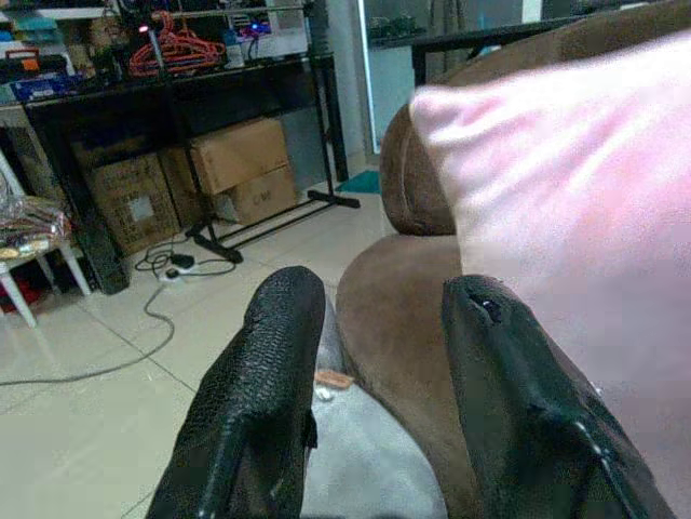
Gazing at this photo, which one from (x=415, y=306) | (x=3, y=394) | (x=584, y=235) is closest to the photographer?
(x=584, y=235)

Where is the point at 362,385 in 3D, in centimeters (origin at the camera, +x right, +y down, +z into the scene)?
(1.6, 17.1, 59.0)

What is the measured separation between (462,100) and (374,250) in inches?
22.63

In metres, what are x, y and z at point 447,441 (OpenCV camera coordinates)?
(0.102, 0.192, 0.460)

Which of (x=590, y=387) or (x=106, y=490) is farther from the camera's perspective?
(x=106, y=490)

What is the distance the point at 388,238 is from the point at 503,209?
2.091 feet

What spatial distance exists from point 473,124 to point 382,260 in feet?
1.683

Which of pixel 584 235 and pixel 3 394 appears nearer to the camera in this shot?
pixel 584 235

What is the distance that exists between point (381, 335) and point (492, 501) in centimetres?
52.0

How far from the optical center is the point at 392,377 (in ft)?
1.772

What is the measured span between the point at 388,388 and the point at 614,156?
392mm

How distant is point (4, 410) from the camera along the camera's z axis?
116.0cm

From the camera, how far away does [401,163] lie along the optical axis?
0.818 metres

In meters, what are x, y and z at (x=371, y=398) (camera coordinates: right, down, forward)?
(0.027, 0.179, 0.563)

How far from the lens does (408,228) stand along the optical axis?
0.871 metres

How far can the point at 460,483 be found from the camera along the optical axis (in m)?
0.454

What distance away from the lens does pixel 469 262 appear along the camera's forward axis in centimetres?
27.6

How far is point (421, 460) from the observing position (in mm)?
435

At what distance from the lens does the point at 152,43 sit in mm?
1514

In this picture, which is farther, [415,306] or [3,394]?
[3,394]

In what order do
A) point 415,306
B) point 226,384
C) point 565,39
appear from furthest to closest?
point 565,39, point 415,306, point 226,384

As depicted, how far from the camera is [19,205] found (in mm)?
1439

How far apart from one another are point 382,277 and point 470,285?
0.616 m
